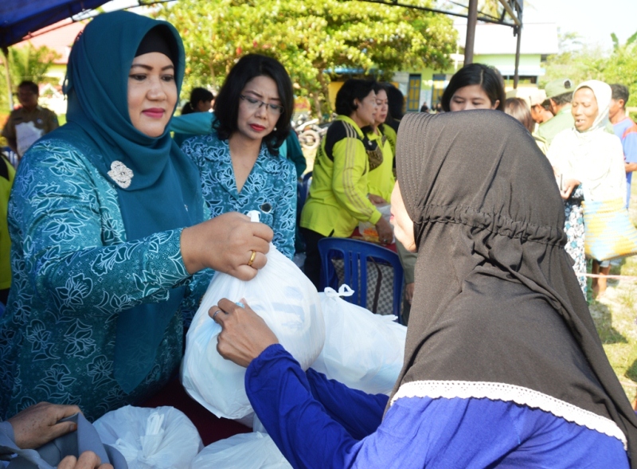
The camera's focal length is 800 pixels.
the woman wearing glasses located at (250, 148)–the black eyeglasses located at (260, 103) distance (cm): 14
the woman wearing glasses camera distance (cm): 236
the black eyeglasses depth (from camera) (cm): 237
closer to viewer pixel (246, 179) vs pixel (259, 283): pixel (259, 283)
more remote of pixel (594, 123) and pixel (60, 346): pixel (594, 123)
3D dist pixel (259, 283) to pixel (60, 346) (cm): 42
